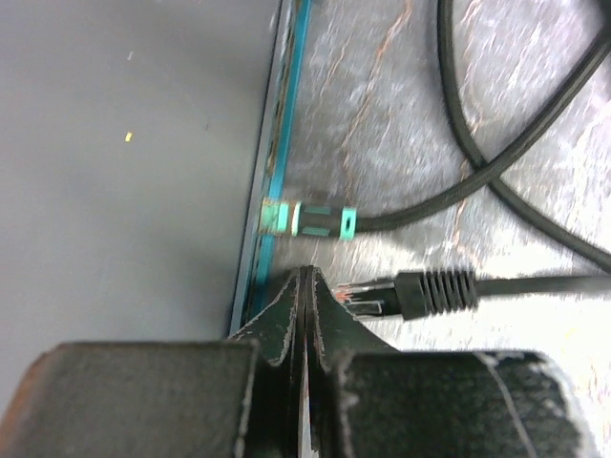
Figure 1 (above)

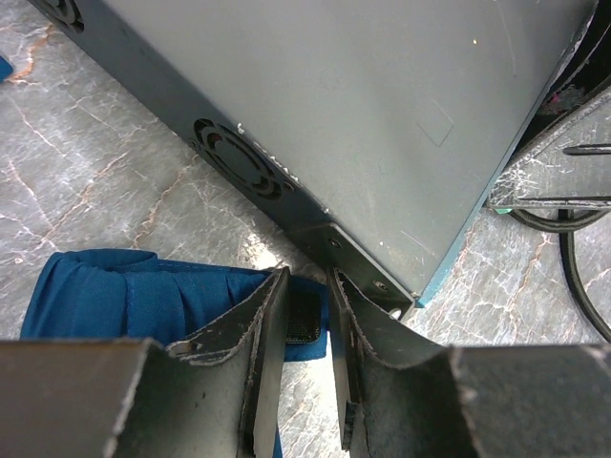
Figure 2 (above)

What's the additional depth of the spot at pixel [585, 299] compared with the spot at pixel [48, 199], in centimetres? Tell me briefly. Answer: 9.8 centimeters farther.
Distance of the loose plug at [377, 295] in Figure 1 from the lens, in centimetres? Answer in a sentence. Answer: It's about 15.1 centimeters away.
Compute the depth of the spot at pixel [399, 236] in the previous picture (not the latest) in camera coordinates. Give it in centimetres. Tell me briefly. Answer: About 15.5 centimeters.
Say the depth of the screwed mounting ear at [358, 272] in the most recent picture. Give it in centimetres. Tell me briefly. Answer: Somewhere near 13.7 centimeters.
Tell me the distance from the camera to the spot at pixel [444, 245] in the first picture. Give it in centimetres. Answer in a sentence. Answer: Its depth is about 15.5 centimeters.
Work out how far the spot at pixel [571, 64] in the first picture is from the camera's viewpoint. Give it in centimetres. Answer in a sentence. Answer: That's 15.7 centimeters.
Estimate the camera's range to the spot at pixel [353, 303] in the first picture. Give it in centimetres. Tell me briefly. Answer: Depth: 15.1 centimeters.
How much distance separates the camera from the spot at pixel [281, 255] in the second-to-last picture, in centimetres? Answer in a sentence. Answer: That's 15.6 centimeters.
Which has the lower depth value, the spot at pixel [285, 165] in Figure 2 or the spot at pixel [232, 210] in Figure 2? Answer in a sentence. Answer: The spot at pixel [285, 165] in Figure 2 is nearer the lens.
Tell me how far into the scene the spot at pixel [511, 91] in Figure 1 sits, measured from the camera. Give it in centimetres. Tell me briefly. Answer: Close to 15.7 centimeters.
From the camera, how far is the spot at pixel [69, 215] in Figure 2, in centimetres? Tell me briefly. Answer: About 12.7 centimeters.
